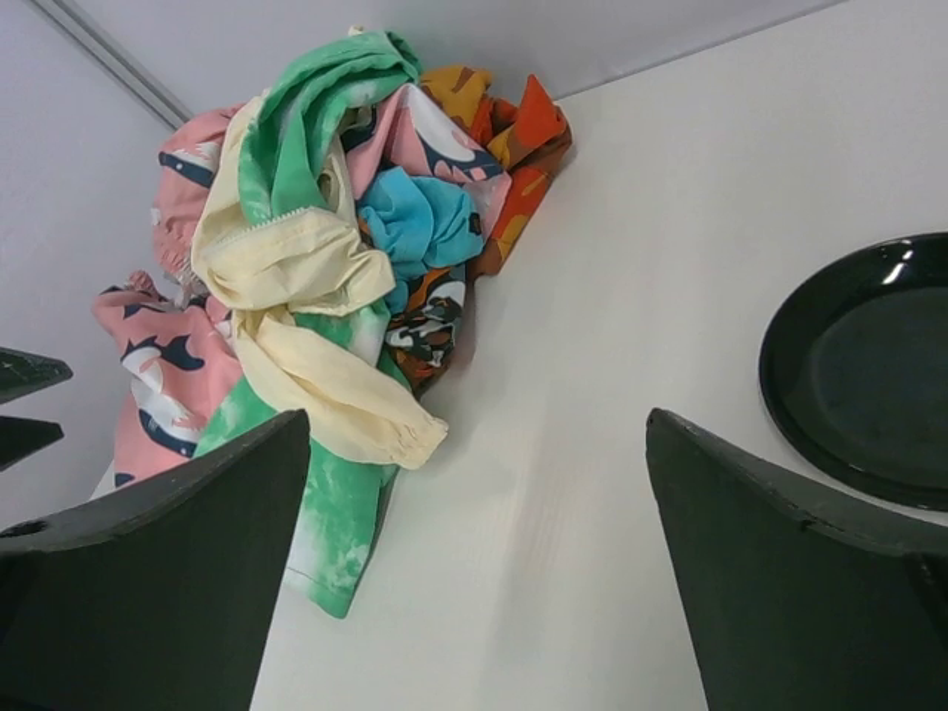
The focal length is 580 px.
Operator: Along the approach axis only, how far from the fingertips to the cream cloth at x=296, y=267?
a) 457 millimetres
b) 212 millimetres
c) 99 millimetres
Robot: b
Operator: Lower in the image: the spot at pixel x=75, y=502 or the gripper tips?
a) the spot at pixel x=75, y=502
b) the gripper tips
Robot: a
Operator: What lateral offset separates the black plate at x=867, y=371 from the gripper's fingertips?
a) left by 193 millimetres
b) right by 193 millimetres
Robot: b
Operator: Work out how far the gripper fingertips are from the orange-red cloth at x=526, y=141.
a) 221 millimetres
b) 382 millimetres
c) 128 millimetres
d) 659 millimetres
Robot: b
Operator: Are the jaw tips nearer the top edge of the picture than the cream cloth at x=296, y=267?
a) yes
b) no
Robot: b
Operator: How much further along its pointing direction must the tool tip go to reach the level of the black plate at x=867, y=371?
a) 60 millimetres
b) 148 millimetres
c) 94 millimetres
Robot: c
